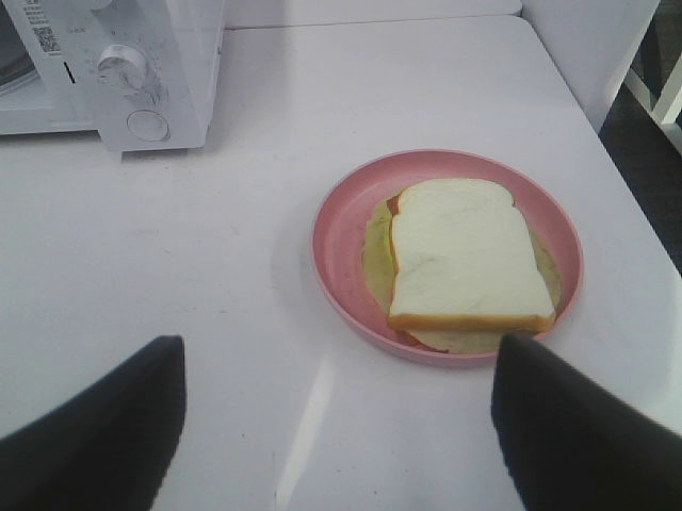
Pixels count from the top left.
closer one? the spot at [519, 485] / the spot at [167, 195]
Going with the spot at [519, 485].
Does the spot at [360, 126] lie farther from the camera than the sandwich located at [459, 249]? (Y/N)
Y
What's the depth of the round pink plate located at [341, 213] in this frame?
Estimated at 45.9 cm.
